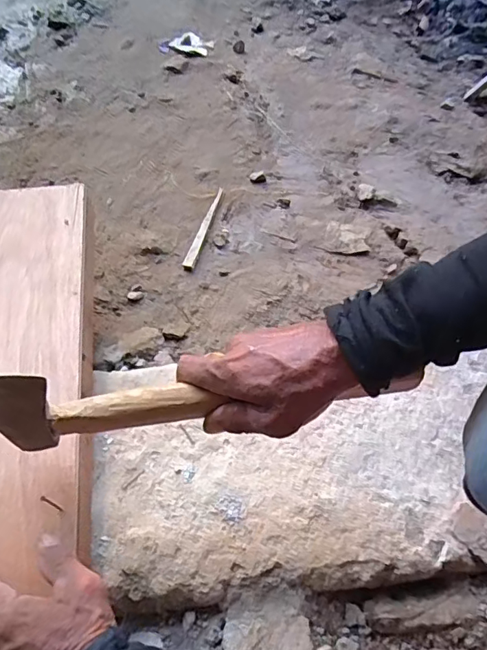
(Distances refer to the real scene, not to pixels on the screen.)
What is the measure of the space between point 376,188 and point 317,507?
639mm

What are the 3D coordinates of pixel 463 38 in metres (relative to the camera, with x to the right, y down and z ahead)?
(0.610, -0.793, 1.430)

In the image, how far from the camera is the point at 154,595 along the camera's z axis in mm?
442

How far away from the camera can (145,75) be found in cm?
117.2

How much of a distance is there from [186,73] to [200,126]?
0.744 feet

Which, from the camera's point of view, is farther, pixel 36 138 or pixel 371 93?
pixel 371 93

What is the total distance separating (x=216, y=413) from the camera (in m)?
0.386

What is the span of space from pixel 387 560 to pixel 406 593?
0.040 m

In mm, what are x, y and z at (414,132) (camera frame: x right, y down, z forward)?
(363, -408, 1089)

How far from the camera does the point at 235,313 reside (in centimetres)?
71.3

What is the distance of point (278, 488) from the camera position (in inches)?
19.72

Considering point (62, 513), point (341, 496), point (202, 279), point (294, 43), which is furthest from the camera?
point (294, 43)

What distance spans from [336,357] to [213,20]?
130.5 cm

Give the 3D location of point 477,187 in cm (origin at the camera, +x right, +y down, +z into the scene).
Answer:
(46.9, -27.6, 103.4)

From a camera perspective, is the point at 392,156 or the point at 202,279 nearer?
the point at 202,279

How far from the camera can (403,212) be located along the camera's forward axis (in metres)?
0.906

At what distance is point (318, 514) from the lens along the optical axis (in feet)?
1.591

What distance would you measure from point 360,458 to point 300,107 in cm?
84.3

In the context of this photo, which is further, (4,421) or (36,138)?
(36,138)

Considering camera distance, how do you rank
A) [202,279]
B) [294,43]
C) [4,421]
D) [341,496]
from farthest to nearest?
[294,43], [202,279], [341,496], [4,421]

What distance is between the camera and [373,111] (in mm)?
1105

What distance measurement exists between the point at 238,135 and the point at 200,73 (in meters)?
0.270

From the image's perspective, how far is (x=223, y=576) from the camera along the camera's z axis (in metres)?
0.449
